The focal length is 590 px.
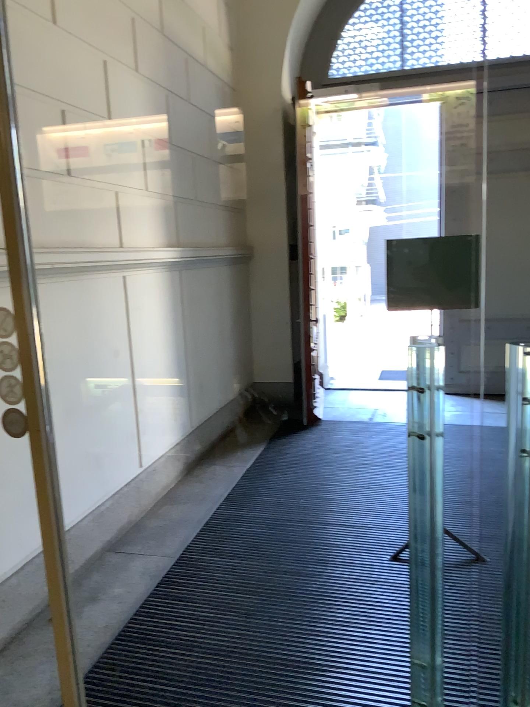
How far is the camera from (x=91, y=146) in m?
3.50

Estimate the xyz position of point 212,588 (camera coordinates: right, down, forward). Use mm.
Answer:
(-275, 1301, 3148)

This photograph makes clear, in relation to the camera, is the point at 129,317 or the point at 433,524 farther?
the point at 129,317

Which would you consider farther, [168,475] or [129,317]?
[168,475]

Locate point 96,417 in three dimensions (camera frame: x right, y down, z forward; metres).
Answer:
(-1.03, 0.44, 3.60)

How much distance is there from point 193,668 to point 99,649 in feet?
1.40

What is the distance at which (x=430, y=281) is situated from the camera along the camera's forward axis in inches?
131

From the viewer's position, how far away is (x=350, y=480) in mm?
4520

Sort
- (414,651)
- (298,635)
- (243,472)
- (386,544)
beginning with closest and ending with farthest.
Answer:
1. (414,651)
2. (298,635)
3. (386,544)
4. (243,472)

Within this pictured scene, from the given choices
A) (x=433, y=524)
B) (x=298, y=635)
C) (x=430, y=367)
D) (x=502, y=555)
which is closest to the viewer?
(x=430, y=367)

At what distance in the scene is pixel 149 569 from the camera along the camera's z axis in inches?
132

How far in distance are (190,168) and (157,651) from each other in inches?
141

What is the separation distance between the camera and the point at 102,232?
3.64 m

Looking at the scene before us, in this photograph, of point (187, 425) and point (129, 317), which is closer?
point (129, 317)

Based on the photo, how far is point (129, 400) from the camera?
157 inches

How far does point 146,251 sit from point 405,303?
1917 millimetres

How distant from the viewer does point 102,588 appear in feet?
10.4

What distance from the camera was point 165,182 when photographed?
4.42 m

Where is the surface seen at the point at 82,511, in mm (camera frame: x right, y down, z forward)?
(-1081, 987, 3506)

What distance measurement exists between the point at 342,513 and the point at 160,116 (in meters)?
3.13

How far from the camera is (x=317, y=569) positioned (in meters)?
3.29

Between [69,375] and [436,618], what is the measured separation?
2.21 m

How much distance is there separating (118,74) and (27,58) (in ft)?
3.12
